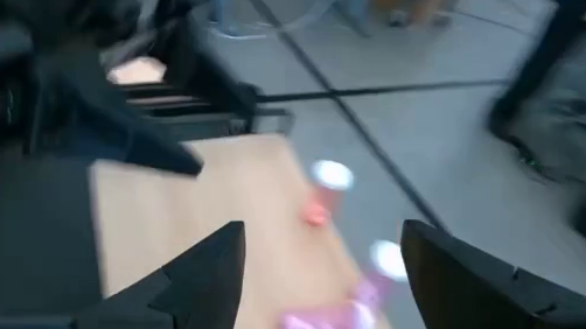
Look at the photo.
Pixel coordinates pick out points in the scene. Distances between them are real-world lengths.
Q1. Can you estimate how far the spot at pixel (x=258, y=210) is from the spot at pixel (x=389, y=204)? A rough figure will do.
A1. Straight line: 1.57 m.

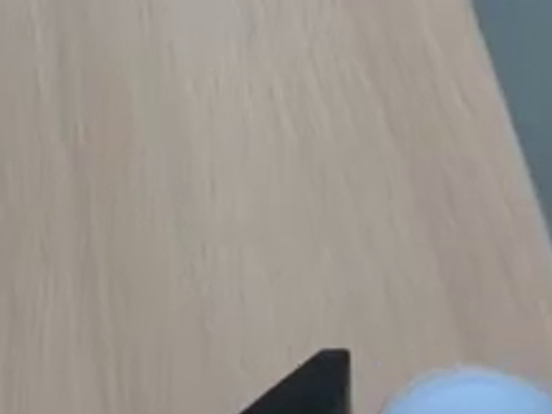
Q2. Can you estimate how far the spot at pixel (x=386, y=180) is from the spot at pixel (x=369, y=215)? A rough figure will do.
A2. Straight line: 0.01 m.

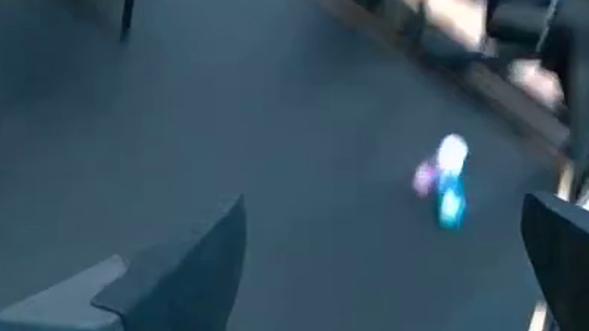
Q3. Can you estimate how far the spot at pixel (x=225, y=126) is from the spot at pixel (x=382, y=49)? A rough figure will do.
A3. Straight line: 0.24 m.

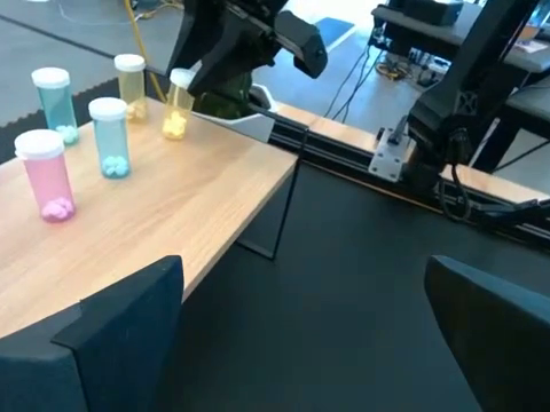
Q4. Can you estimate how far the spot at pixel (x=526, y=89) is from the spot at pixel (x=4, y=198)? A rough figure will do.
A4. Straight line: 1.09 m.

